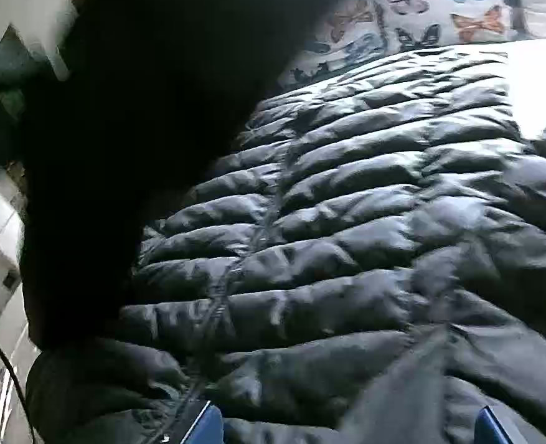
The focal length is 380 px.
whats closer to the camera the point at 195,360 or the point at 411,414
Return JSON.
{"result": "point at 411,414"}
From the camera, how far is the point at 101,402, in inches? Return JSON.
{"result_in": 9.0}
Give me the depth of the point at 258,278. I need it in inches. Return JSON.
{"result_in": 9.6}
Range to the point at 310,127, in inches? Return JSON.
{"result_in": 14.7}
